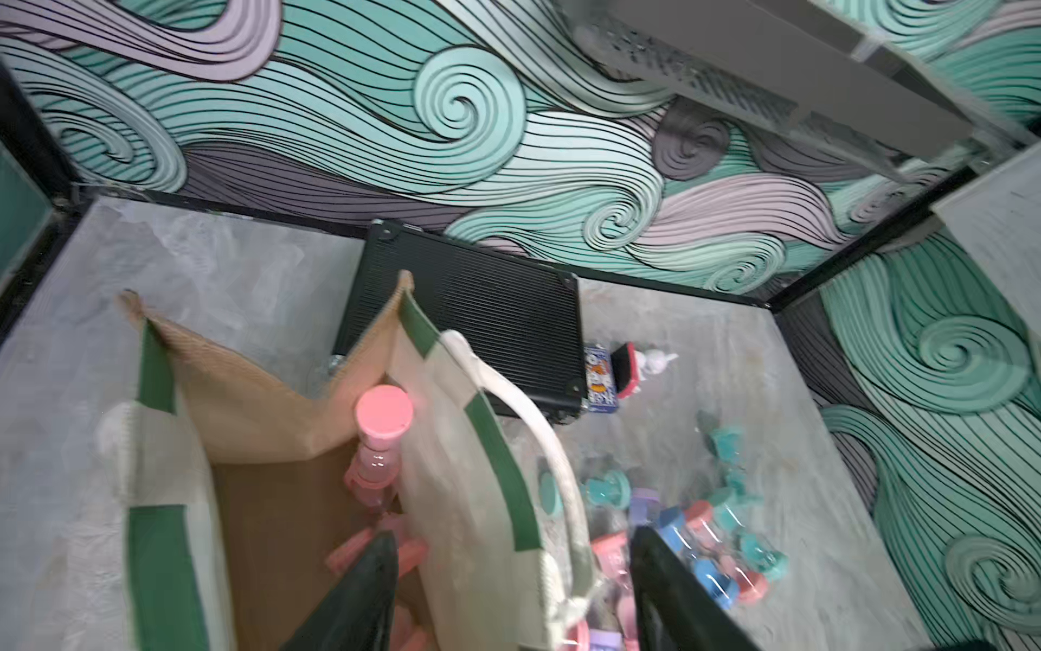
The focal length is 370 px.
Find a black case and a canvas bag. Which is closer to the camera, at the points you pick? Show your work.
Black case: at (489, 294), depth ≈ 47.3 cm
Canvas bag: at (200, 579), depth ≈ 16.6 cm
Depths: 16.6 < 47.3
Closer: canvas bag
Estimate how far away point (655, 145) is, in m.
0.501
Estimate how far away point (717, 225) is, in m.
0.637
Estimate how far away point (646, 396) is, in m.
0.564
